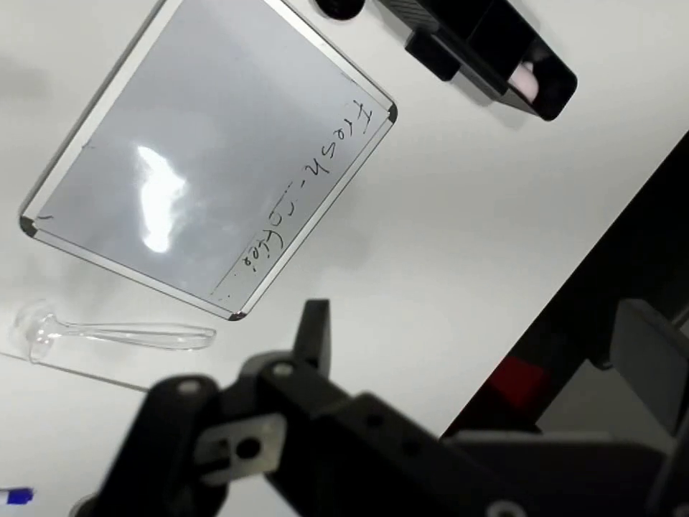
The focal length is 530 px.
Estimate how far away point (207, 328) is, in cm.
70.2
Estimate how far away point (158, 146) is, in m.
0.563
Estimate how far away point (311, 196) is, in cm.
66.7
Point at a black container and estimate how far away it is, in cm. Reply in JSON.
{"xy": [479, 63], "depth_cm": 56.7}
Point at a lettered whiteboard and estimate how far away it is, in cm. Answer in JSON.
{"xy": [209, 143], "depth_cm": 58.2}
